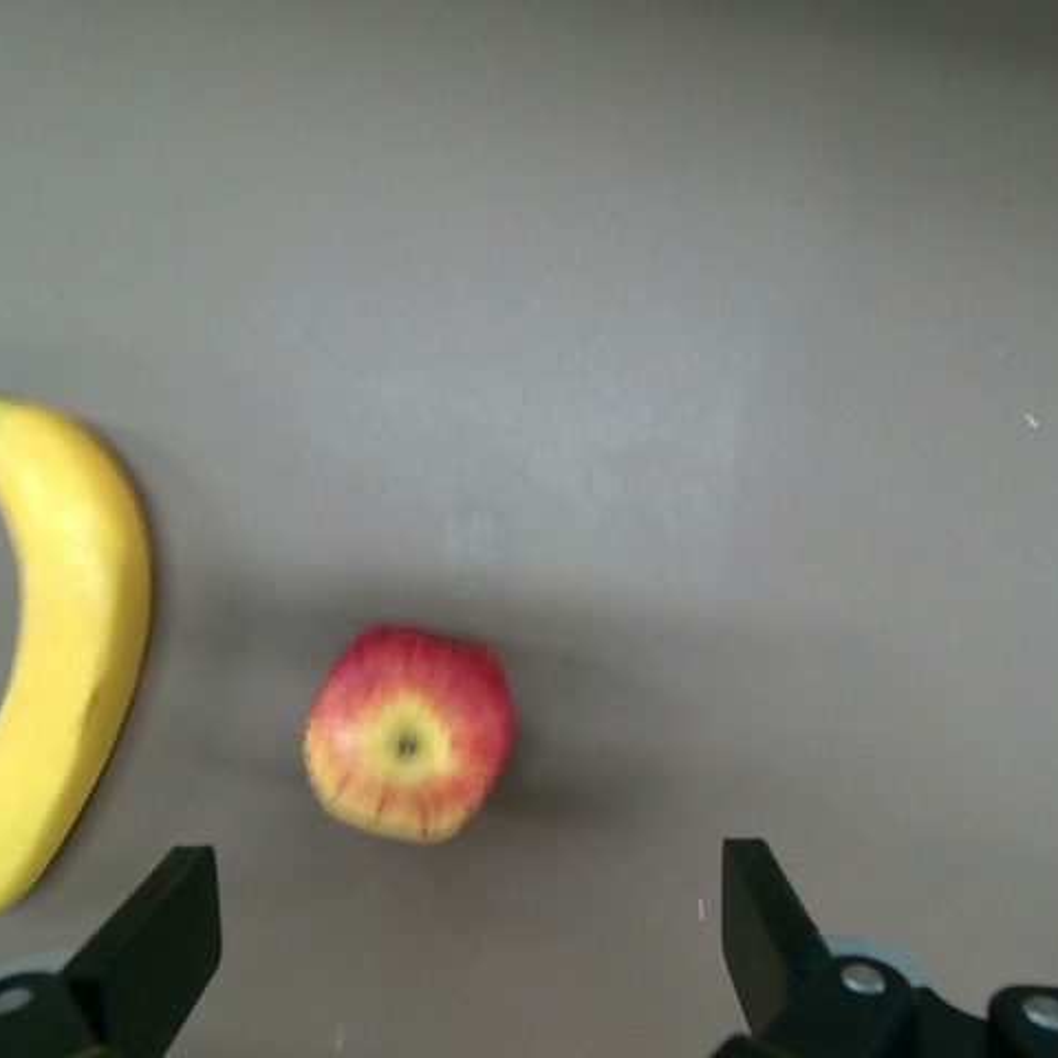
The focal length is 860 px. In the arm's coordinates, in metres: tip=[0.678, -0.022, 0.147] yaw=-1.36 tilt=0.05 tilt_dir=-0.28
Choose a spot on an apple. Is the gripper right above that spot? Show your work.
Apple: pixel (413, 721)
Spot straight below the gripper: (489, 723)
Offset right in the image ~ -0.023 m
Offset up in the image ~ 0.002 m
Image right, in the arm's axes = (cos(yaw), sin(yaw)) = (cos(-1.36), sin(-1.36)) = (0.209, -0.978)
Image up, in the arm's axes = (-sin(yaw), cos(yaw)) = (0.978, 0.209)
Move = offset right * image right + offset up * image up = -0.023 * (0.209, -0.978) + 0.002 * (0.978, 0.209) = (-0.003, 0.023) m
Target = tip + move = (0.678, -0.022) + (-0.003, 0.023) = (0.675, 0.001) m
Distance to move = sqrt((-0.003)**2 + 0.023**2) = 0.023 m
Lined up (within 0.02 m)? 0.023 >= 0.02, so no
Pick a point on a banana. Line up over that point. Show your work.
Banana: pixel (65, 494)
Spot straight below the gripper: (489, 723)
Offset right in the image ~ -0.143 m
Offset up in the image ~ 0.074 m
Image right, in the arm's axes = (cos(yaw), sin(yaw)) = (cos(-1.36), sin(-1.36)) = (0.209, -0.978)
Image up, in the arm's axes = (-sin(yaw), cos(yaw)) = (0.978, 0.209)
Move = offset right * image right + offset up * image up = -0.143 * (0.209, -0.978) + 0.074 * (0.978, 0.209) = (0.042, 0.155) m
Target = tip + move = (0.678, -0.022) + (0.042, 0.155) = (0.720, 0.133) m
Distance to move = sqrt(0.042**2 + 0.155**2) = 0.161 m
Already lined up (within 0.02 m)? 0.161 >= 0.02, so no
